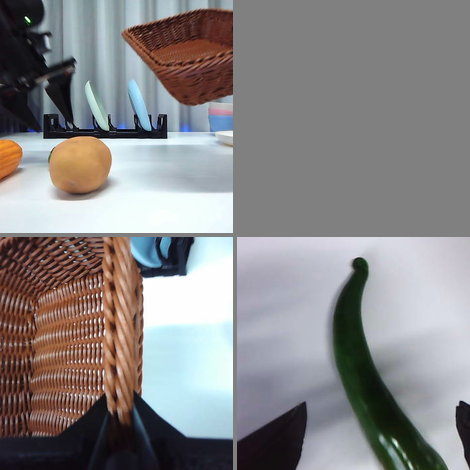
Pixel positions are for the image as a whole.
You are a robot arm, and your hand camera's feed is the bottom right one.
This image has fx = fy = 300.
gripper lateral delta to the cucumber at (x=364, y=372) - left by 0.01 m
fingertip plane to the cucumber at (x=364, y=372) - 0.05 m
